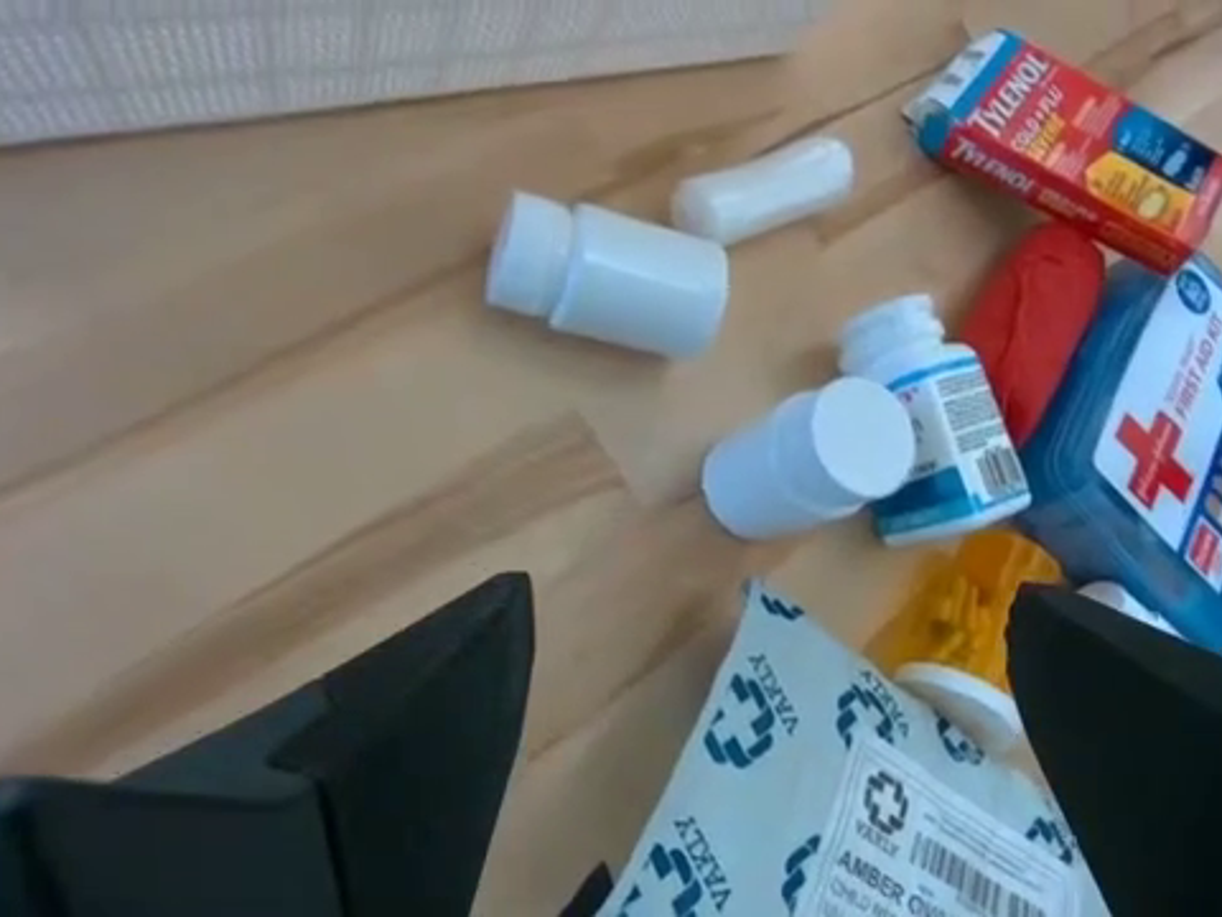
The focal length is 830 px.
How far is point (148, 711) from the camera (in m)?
0.214
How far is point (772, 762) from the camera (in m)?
0.238
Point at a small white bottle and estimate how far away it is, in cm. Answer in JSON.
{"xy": [963, 492], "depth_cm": 28.8}
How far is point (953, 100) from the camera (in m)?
0.388
